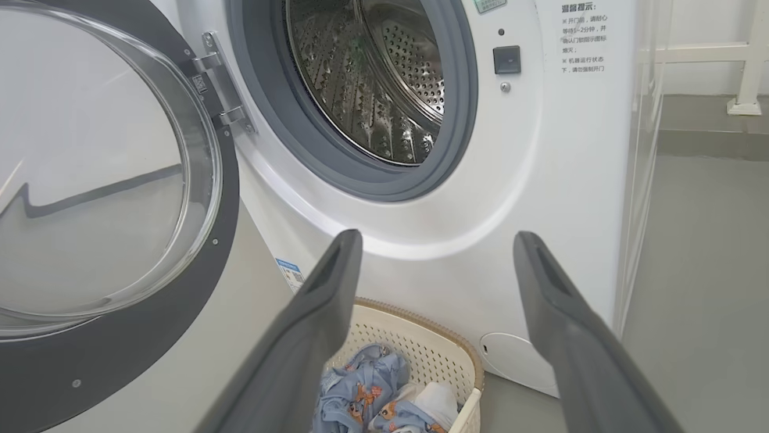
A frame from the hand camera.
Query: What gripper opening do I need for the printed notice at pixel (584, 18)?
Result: ~0.031 metres
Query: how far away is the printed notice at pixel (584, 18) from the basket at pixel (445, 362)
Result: ~0.443 metres
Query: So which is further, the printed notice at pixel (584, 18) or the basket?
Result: the basket
